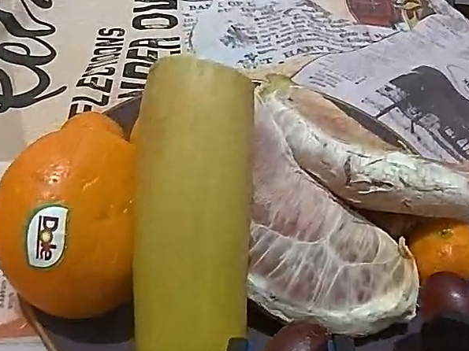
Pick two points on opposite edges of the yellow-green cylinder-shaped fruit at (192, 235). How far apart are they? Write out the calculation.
Physical size ≈ 3.3 cm
Edges: (134, 234), (248, 237)
Size in the image = sqrt((248 - 134)^2 + (237 - 234)^2) = 114 px
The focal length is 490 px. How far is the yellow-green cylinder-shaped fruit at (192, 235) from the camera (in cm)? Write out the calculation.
Distance = focal length * physical size / size in the image = 490 * 3.3 / 114 = 14.2 cm
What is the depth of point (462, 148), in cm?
28.0
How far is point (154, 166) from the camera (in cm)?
13.2
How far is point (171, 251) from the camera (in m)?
0.13
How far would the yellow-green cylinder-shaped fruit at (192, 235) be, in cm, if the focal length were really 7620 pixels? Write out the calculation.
Distance = focal length * physical size / size in the image = 7620 * 3.3 / 114 = 220.6 cm
